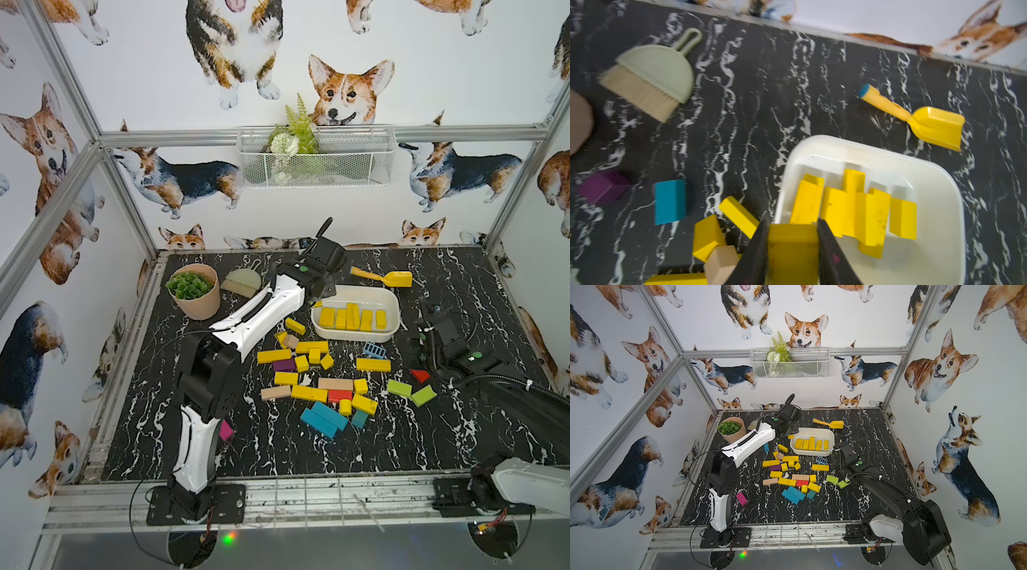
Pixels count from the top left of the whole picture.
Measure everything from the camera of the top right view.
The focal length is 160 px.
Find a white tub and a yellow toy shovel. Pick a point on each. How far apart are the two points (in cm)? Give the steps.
White tub: at (941, 187), depth ≈ 22.1 cm
Yellow toy shovel: at (928, 126), depth ≈ 29.2 cm
Offset in the image plane ≈ 9.6 cm
Depth offset = 29.2 - 22.1 = 7.1 cm
Straight-line distance = sqrt(offset in the image plane^2 + depth offset^2) = sqrt(9.6^2 + 7.1^2) = 11.9 cm
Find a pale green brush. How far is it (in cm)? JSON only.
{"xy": [651, 73], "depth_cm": 25.5}
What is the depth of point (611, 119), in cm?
24.2
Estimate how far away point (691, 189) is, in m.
0.24
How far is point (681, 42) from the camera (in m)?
0.28
